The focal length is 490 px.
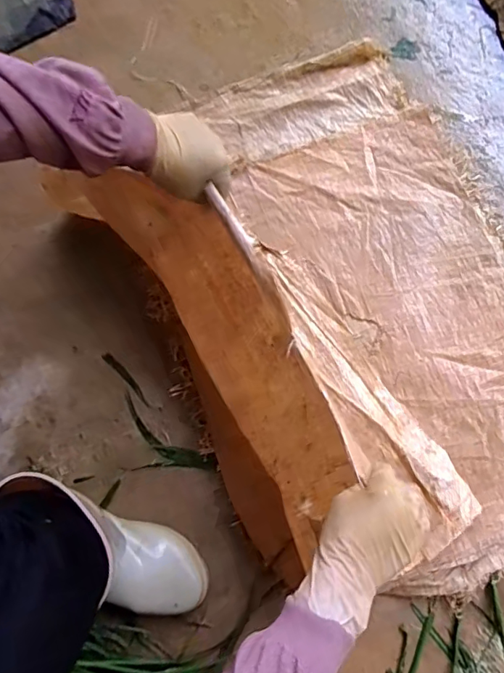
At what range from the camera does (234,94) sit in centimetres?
82.4

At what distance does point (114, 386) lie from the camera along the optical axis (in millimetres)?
751

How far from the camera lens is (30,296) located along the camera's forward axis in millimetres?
806

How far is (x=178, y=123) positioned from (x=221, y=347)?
0.826 feet

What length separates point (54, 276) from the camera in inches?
31.67

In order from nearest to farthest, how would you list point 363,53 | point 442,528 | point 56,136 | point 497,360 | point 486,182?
point 56,136 → point 442,528 → point 497,360 → point 486,182 → point 363,53

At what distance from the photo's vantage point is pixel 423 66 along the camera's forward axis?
2.553ft

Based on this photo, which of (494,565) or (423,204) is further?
(423,204)

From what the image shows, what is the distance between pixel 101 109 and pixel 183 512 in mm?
501

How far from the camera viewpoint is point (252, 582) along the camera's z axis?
65.4 centimetres

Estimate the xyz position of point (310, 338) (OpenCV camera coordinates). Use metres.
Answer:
(0.091, 0.004, 0.702)

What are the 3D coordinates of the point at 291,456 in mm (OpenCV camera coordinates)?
(51, 137, 555)

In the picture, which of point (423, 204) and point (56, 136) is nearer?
point (56, 136)

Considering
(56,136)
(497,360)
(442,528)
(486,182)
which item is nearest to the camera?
(56,136)

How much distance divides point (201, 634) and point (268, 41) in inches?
35.37

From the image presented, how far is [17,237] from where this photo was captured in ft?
2.68

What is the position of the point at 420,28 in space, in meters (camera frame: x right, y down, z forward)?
(0.292, -0.523, 0.795)

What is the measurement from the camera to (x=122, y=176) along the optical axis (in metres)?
0.66

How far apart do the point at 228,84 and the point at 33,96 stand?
1.655ft

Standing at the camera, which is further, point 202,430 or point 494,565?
point 202,430

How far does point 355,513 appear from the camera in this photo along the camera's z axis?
38.9 cm

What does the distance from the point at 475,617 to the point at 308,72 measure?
84.8 cm

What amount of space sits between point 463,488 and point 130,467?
44.8 cm
